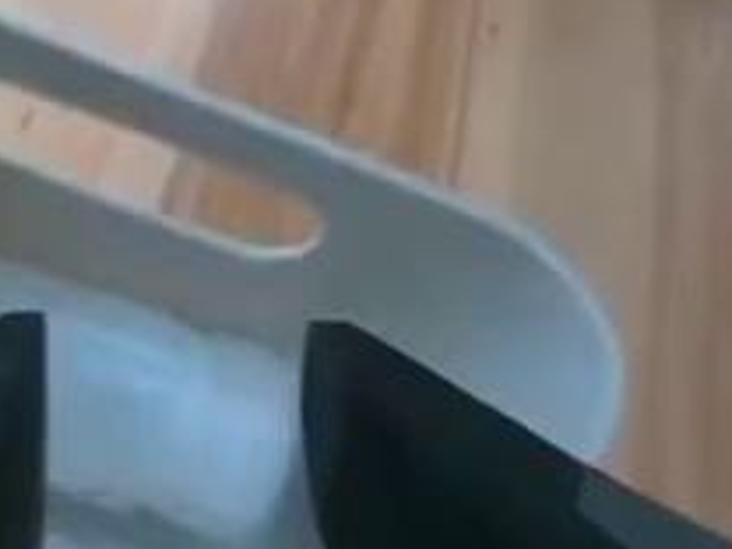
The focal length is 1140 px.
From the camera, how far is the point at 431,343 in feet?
0.616

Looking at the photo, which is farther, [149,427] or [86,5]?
[86,5]

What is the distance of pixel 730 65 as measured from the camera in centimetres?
32.7

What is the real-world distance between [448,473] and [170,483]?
0.119m

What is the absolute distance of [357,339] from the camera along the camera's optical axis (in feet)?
0.338

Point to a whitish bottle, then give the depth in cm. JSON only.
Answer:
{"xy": [131, 417], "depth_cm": 18.6}

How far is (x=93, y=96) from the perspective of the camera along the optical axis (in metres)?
0.152

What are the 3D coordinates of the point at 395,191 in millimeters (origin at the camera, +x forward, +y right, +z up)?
(167, 4, 12)

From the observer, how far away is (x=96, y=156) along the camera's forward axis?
0.765ft

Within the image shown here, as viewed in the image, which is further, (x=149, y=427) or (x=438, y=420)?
(x=149, y=427)

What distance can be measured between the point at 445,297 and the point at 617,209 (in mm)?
120

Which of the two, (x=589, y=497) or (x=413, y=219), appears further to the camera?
(x=413, y=219)

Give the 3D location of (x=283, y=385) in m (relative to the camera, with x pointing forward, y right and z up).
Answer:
(0.198, -0.015, -0.019)

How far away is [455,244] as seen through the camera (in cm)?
17.5

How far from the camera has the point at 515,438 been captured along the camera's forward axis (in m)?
0.085

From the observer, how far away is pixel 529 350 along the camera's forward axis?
0.179 m

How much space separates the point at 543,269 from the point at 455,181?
0.101 m

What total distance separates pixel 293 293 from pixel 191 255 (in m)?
0.018
